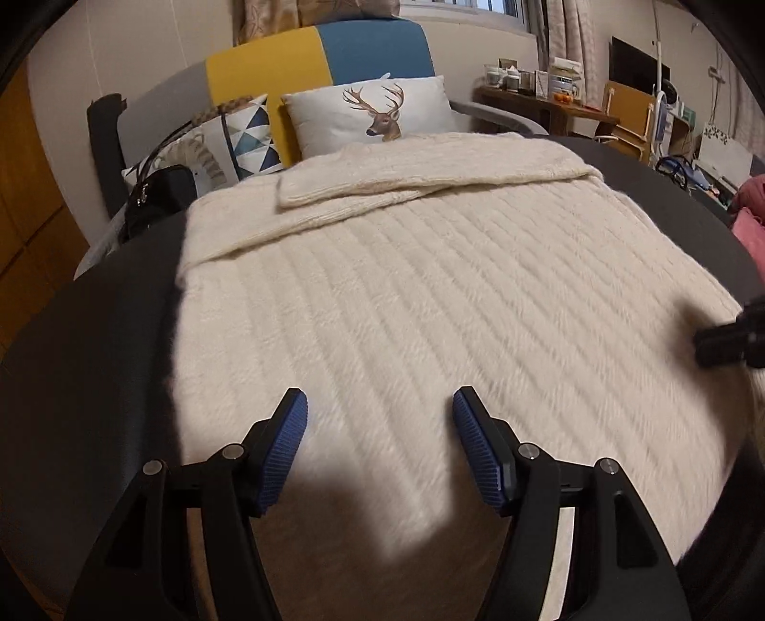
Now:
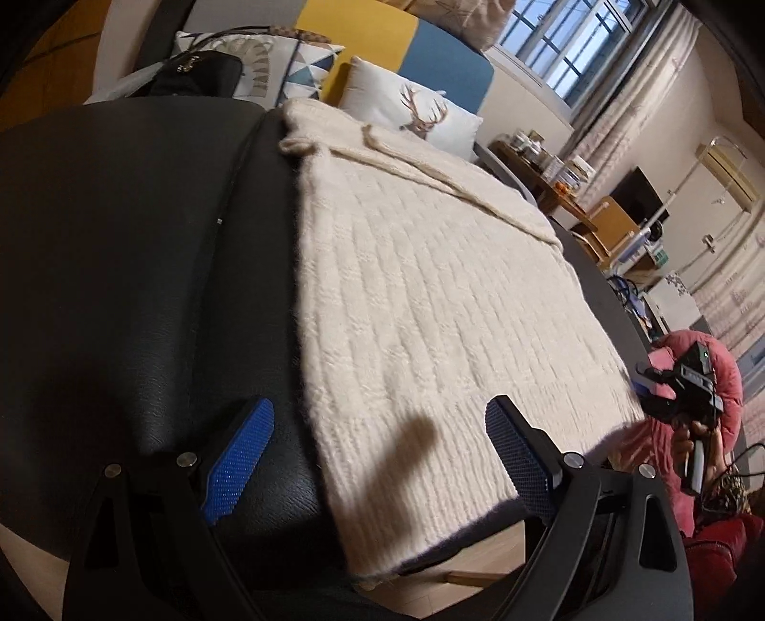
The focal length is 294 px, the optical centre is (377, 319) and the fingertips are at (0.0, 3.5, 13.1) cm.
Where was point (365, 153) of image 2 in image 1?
[264, 230]
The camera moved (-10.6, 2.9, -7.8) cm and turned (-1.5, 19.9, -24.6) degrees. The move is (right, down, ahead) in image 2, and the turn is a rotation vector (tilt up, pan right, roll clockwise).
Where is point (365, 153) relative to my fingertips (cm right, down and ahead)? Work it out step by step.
In image 1: (264, 230)
Lens distortion: noticeable, but triangulation still works here
Without the rotation = (264, 230) rotated by (1.5, -19.9, 24.6) degrees = (190, 131)
Disparity in x = 190 - 365 = -175 px
Pixels from centre = 190 - 377 = -187 px
Depth = (focal length * move right - pixels from centre * move ahead) / disparity = (294 * (-10.6) - (-187) * (-7.8)) / (-175) = (-3116.4 - 1458.6) / (-175) = -4575 / (-175) = 26.1 cm
Right of the camera ≈ -1.2 cm
Down from the camera ≈ -16.6 cm
Offset = (right, down, depth) - fingertips = (-1.2, -16.6, 26.1) - (0.0, 3.5, 13.1) = (-1.2, -20.1, 13.0) cm
Between the fingers? no
